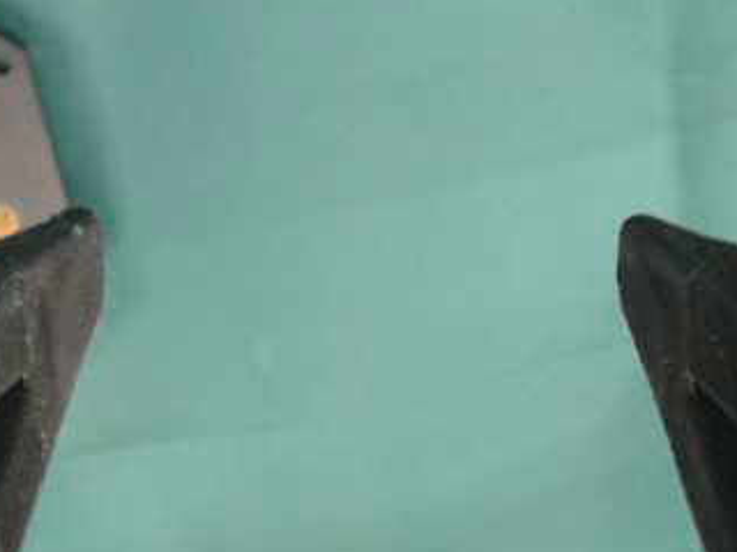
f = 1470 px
- the spot at pixel (413, 3) depth (from camera): 0.414 m
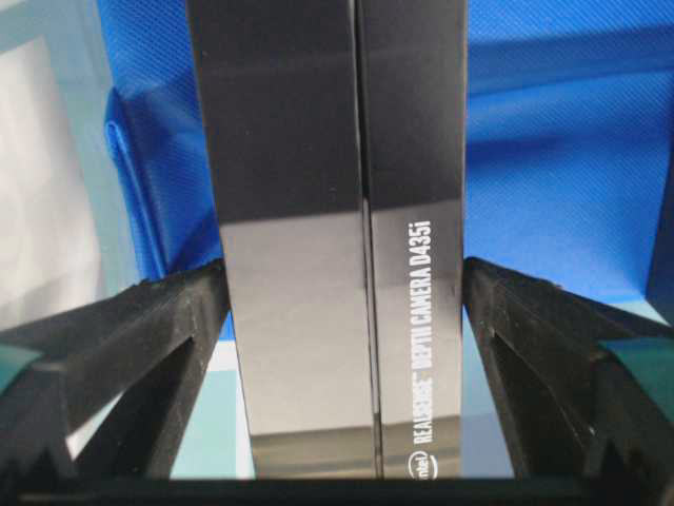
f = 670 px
- the spot at pixel (24, 249) depth (from camera): 0.141 m
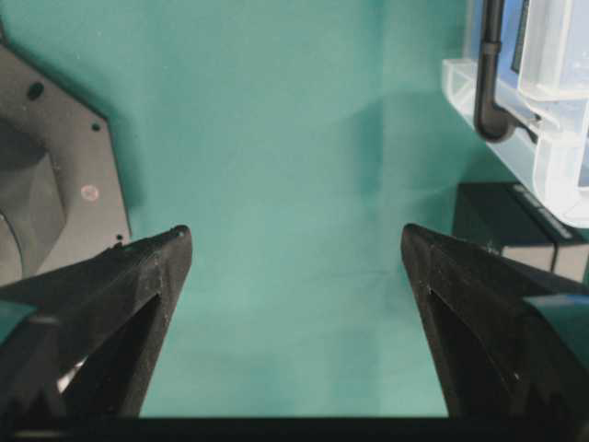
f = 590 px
- the spot at pixel (179, 250) depth (from camera): 0.155 m
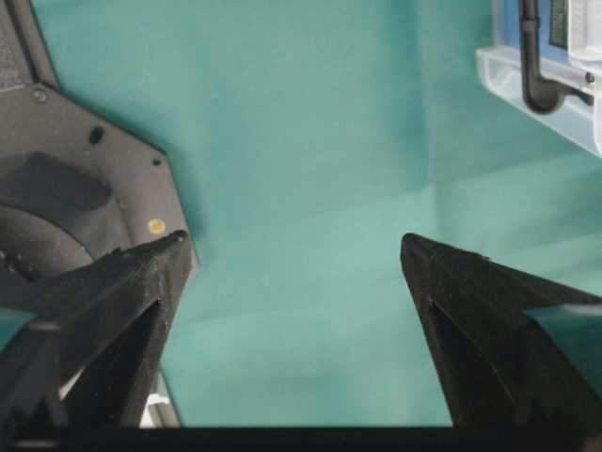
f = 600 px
- the spot at pixel (482, 318) depth (from camera): 0.110 m
